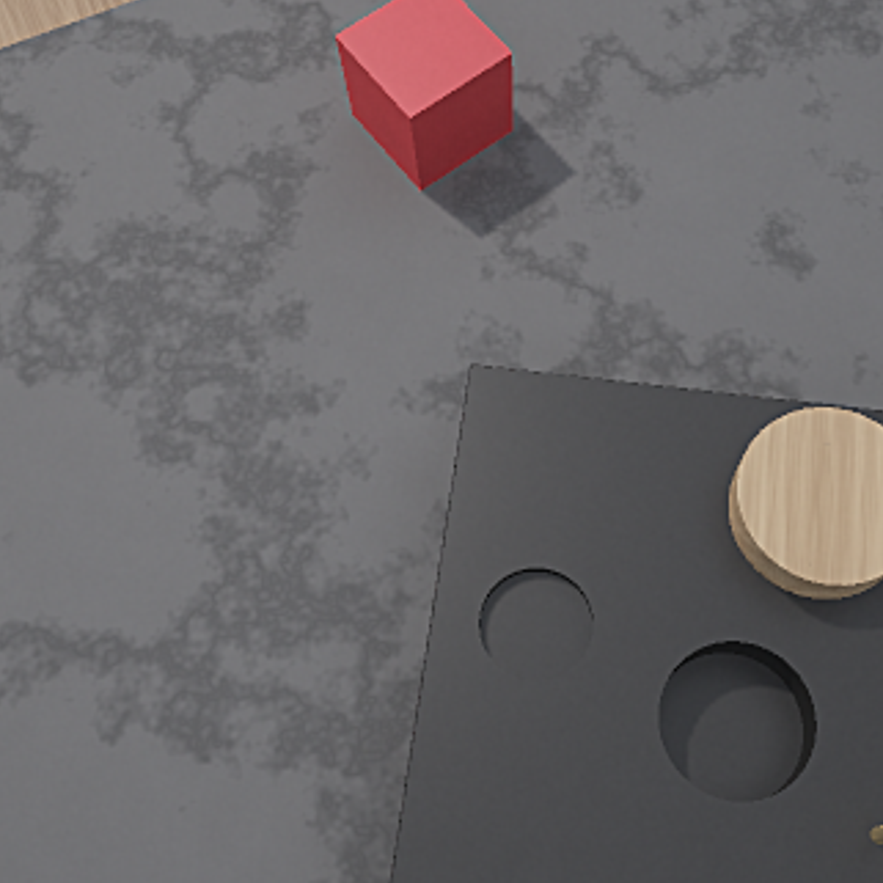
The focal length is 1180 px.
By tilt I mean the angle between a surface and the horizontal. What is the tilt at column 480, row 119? 90 deg
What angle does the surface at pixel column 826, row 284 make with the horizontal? 0 deg
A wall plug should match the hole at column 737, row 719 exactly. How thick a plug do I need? 40 mm
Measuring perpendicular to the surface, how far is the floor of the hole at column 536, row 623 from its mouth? 4 mm
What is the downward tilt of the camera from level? 68 deg
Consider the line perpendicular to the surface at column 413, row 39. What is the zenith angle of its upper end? 0 deg
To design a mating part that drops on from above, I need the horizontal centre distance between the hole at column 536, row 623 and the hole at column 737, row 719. 57 mm
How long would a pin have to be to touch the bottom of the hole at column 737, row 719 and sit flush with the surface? 15 mm
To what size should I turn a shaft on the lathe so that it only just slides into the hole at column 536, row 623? 30 mm
